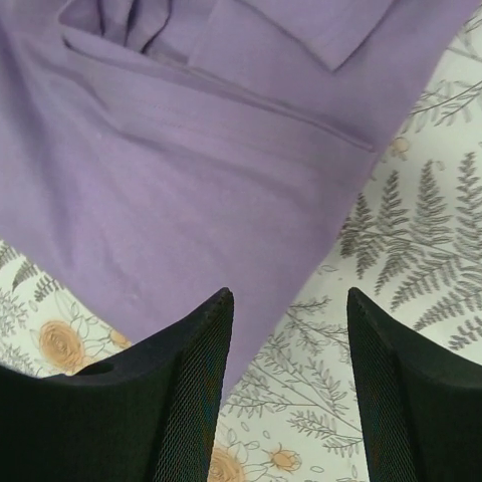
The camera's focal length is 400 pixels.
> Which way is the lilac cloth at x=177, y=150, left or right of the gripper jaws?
left
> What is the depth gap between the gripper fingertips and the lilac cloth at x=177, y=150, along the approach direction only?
11.1 cm
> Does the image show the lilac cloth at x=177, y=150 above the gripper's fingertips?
yes
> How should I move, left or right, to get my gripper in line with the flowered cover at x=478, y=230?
right
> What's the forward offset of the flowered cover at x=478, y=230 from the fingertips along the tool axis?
5.5 cm
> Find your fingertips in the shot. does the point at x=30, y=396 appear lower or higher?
lower
